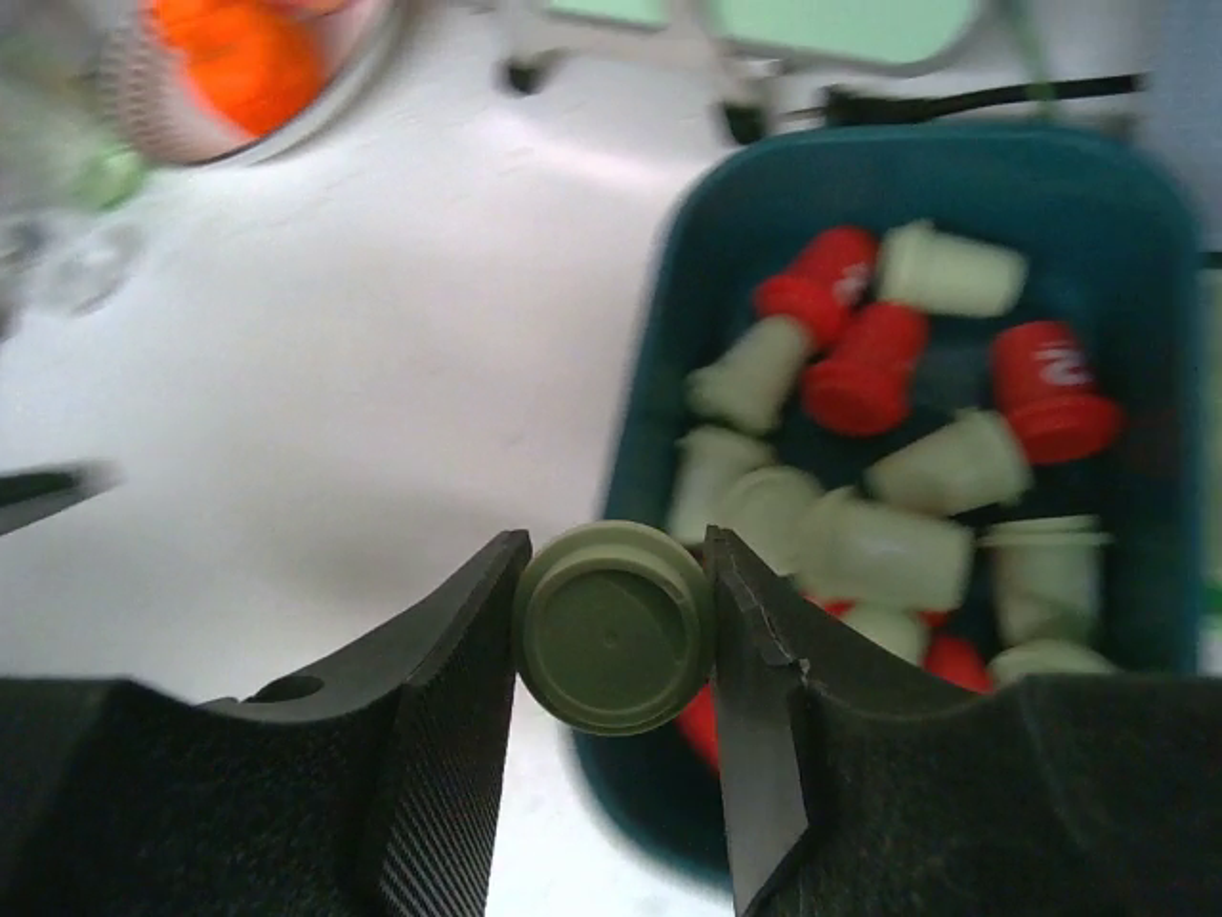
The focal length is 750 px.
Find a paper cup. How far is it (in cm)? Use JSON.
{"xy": [969, 467], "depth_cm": 24.2}
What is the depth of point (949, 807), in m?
0.044
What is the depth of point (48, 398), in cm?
44.1
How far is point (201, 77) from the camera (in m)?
0.399
